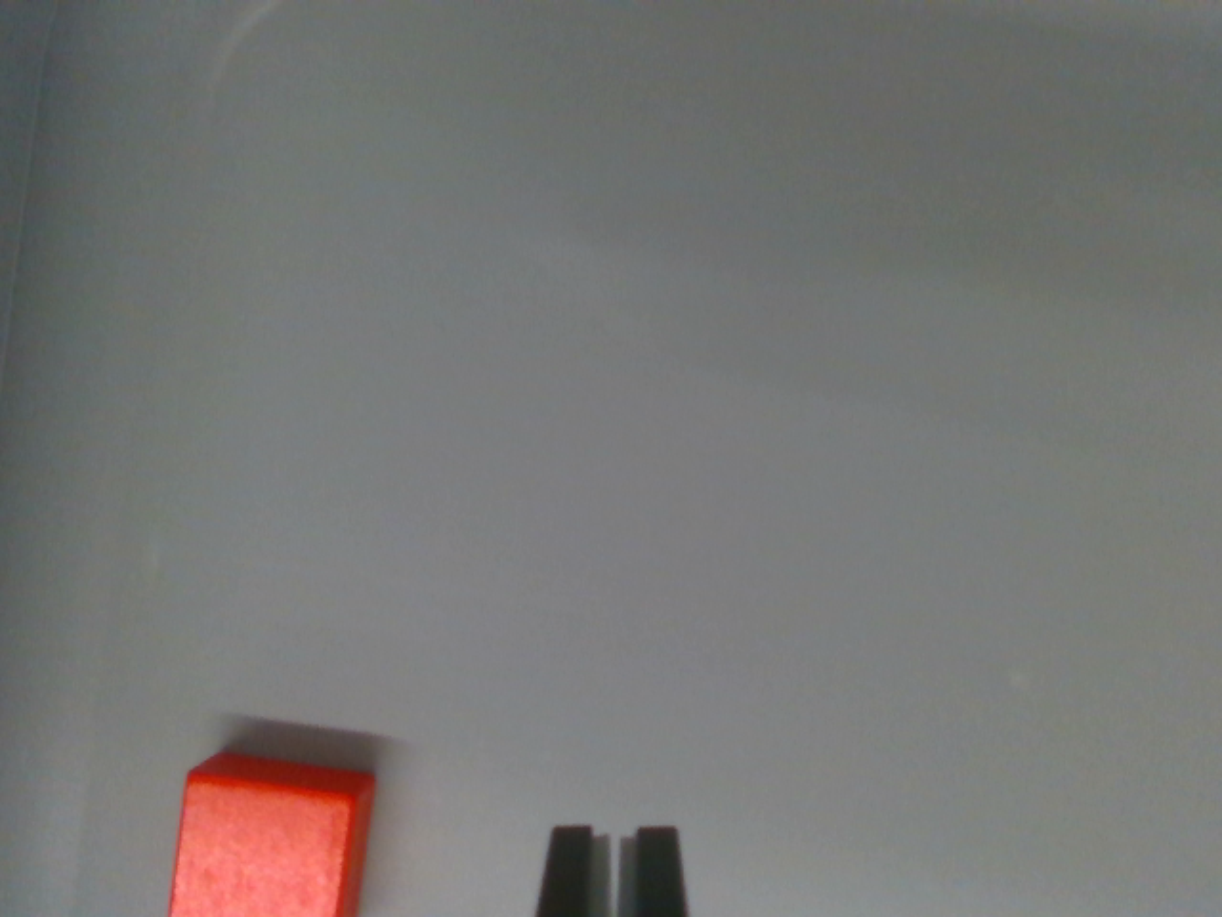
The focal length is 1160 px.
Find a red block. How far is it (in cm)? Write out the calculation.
Location: (273, 831)
Edges: (181, 832), (363, 855)
Span in pixels = sqrt((363 - 181)^2 + (855 - 832)^2) = 183 px
True span ≈ 4.7 cm
Depth = focal length * true span / span in pixels = 1160 * 4.7 / 183 = 29.8 cm
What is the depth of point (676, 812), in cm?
31.9
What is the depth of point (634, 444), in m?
0.317
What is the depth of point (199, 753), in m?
0.325
